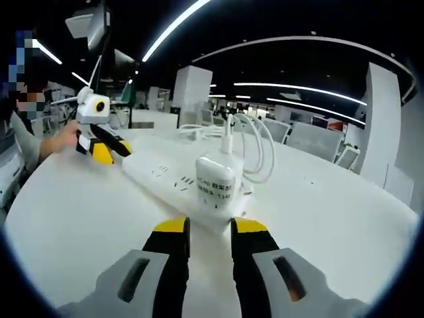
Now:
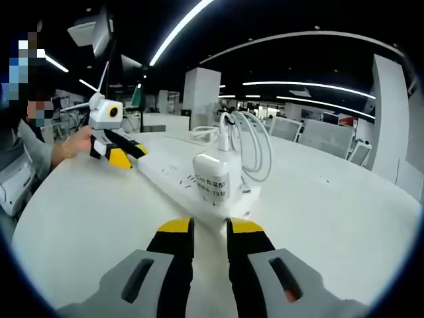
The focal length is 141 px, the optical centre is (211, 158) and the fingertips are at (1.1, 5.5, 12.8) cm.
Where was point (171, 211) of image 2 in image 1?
[161, 211]
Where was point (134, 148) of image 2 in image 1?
[118, 144]
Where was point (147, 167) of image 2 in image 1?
[134, 166]
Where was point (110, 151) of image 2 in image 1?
[93, 146]
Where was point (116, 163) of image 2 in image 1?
[99, 158]
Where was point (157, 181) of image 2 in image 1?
[146, 183]
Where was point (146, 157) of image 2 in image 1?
[133, 155]
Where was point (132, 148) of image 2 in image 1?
[116, 144]
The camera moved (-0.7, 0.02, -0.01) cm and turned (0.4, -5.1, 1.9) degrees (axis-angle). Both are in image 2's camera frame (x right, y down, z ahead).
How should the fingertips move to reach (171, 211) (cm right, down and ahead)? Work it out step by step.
In image 1: (161, 211)
Lens distortion: small
With the camera's turn undone = (161, 211) rotated by (-0.4, 5.1, -1.9) degrees = (176, 212)
Parallax in x = 176 - 171 = 5 px, too small to triangulate
Depth by eye ≈ 16.1 cm
Right of the camera ≈ -5.0 cm
Down from the camera ≈ 6.6 cm
Offset = (right, down, depth) - fingertips = (-5.0, 6.6, 16.1) - (1.1, 5.5, 12.8) = (-6.1, 1.1, 3.3) cm
Would closing now pinch that exact spot? no
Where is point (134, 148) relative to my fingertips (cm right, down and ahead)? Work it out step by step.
In image 1: (118, 144)
Lens distortion: too large to triangulate
Depth by eye ≈ 25.1 cm
Right of the camera ≈ -15.3 cm
Down from the camera ≈ -1.9 cm
Offset = (right, down, depth) - fingertips = (-15.3, -1.9, 25.1) - (1.1, 5.5, 12.8) = (-16.4, -7.4, 12.3) cm
Would closing now pinch that exact spot? no
